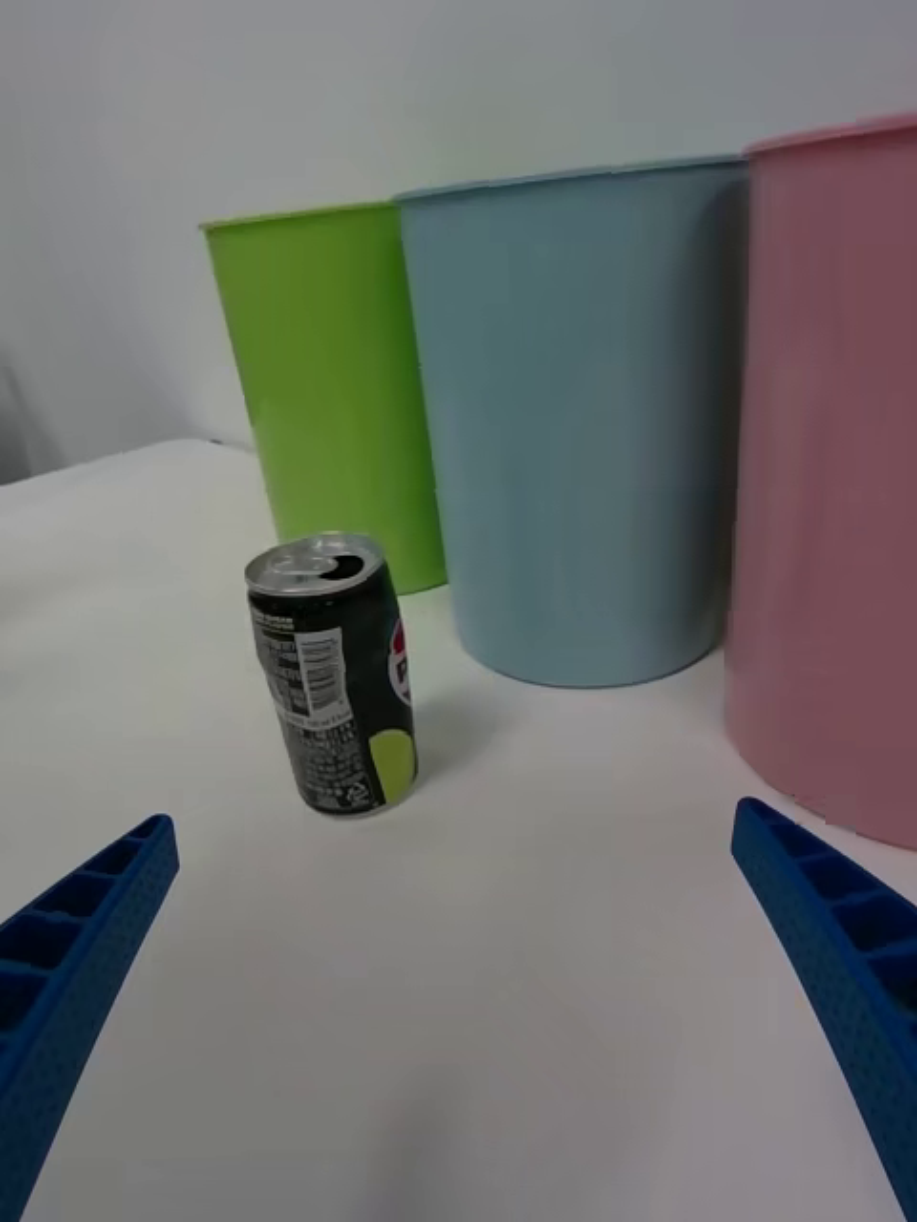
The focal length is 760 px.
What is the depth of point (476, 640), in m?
0.396
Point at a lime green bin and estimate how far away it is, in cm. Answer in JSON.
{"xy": [323, 333], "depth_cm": 40.2}
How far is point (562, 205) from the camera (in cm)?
26.5
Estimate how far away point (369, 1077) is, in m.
0.210
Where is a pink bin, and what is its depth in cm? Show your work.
Location: (822, 625)
Endpoints: (821, 132), (821, 814)
Apparent size = 814 - 132 = 682 px
Real size ≈ 21.9 cm
Depth = focal length · real size / apparent size = 760 · 21.9 / 682 = 24.4 cm
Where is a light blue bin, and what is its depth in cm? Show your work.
Location: (581, 384)
Endpoints: (571, 174), (618, 684)
Apparent size = √((618 - 571)² + (684 - 174)²) = 512 px
Real size ≈ 21.8 cm
Depth = focal length · real size / apparent size = 760 · 21.8 / 512 = 32.4 cm
